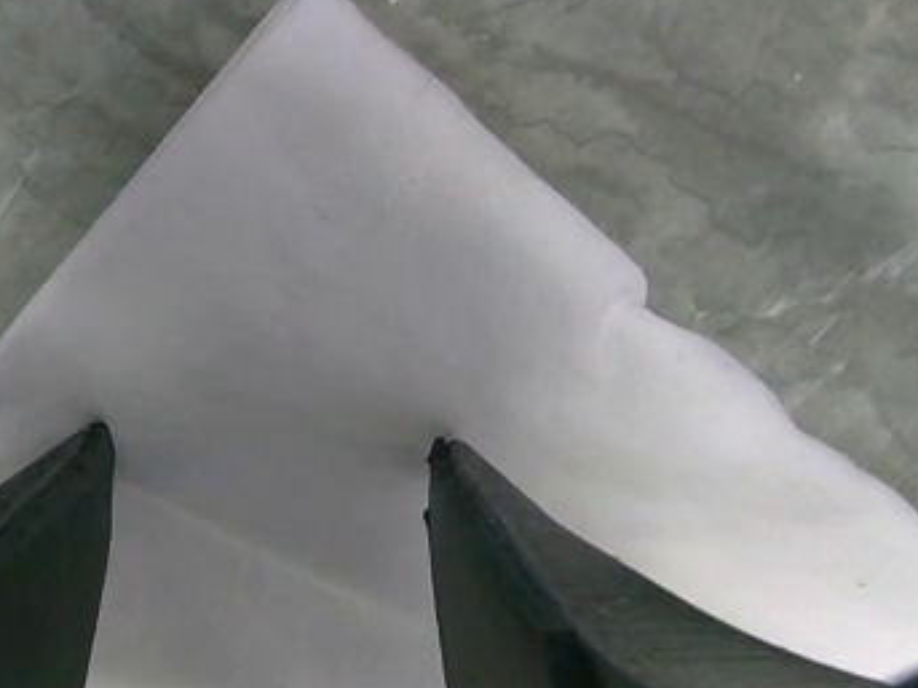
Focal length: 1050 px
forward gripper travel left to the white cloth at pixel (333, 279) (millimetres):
20
